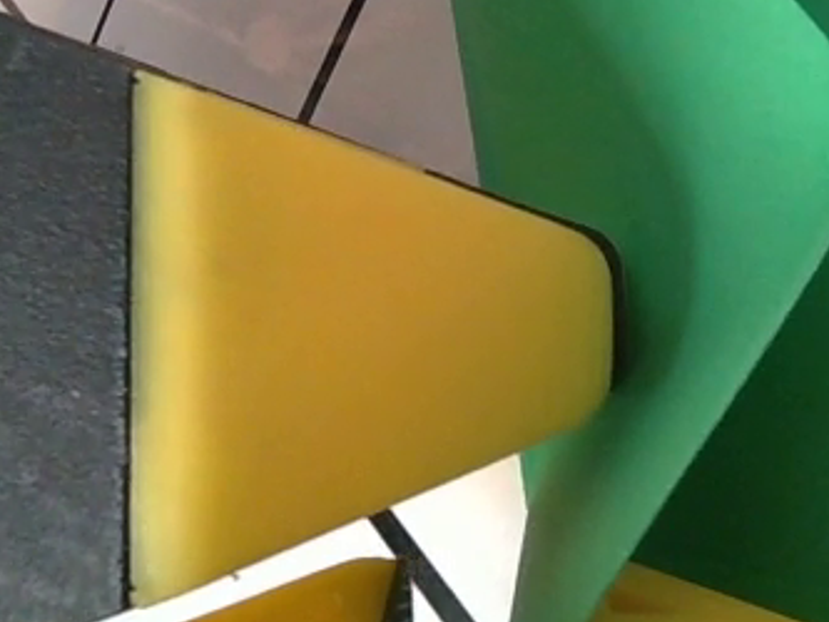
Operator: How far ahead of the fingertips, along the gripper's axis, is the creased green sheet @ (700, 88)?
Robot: Approximately 0.7in.
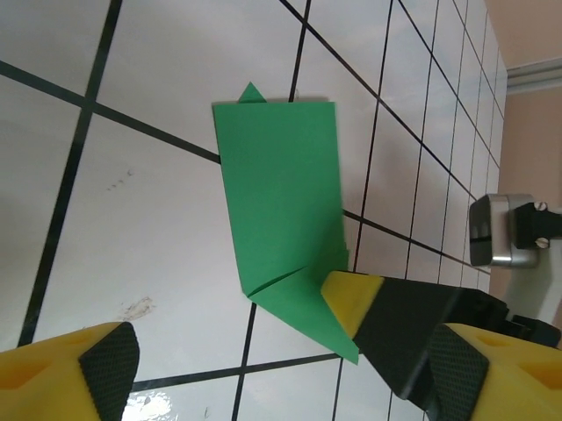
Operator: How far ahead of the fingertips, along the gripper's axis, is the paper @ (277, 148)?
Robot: Approximately 4.7in.
